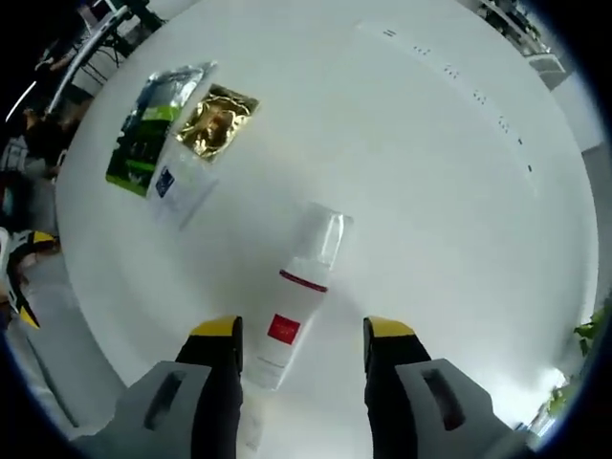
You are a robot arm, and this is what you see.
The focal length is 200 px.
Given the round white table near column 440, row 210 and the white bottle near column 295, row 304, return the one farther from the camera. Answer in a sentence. Of the round white table near column 440, row 210 and the white bottle near column 295, row 304, the more remote from the camera is the round white table.
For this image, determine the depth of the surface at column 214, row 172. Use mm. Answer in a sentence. The surface at column 214, row 172 has a depth from the camera of 141 mm.
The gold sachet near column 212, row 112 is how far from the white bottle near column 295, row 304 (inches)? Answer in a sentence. distance from the white bottle near column 295, row 304 to the gold sachet near column 212, row 112 is roughly 6.5 in
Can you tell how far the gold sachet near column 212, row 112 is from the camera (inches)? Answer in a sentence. The gold sachet near column 212, row 112 lies at roughly 5.6 in from the camera.
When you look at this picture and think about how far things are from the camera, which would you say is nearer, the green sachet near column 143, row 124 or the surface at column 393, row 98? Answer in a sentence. Measured from the camera, the closer of the green sachet near column 143, row 124 and the surface at column 393, row 98 is the surface at column 393, row 98.
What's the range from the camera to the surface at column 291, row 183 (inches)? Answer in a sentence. The estimated depth of the surface at column 291, row 183 from the camera is 5.3 in.
